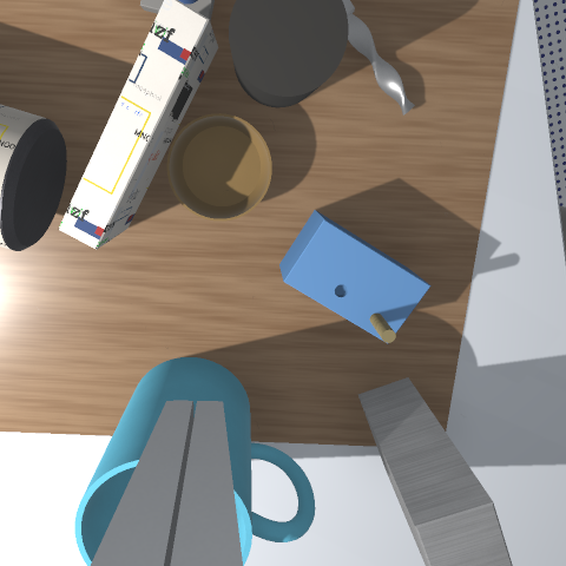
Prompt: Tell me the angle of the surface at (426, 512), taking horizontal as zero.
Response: Approx. 90°.

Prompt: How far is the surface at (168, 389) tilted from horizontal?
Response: Approx. 89°.

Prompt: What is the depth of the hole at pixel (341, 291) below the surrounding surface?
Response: Approx. 0.5 cm.

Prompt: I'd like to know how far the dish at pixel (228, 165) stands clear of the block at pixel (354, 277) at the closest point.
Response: Approx. 3.3 cm.

